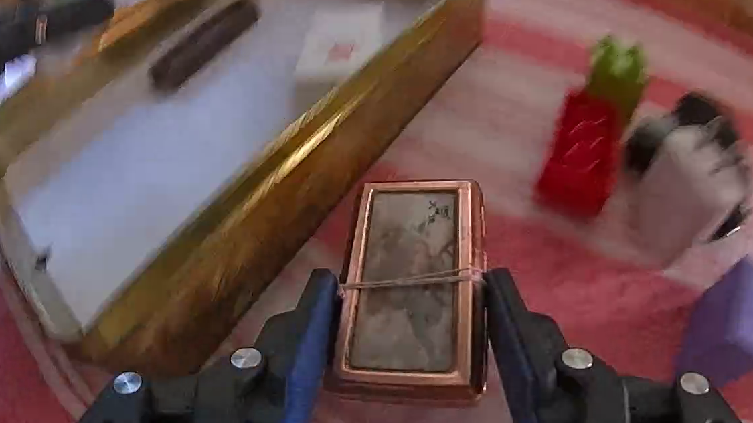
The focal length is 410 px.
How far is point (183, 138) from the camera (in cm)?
18.8
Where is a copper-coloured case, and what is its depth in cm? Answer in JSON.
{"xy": [456, 387], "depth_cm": 9.1}
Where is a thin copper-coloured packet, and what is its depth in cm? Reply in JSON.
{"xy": [411, 339], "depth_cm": 10.1}
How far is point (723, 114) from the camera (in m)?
0.153
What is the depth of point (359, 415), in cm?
11.2
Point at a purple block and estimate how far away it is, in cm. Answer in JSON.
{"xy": [731, 326], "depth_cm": 9.0}
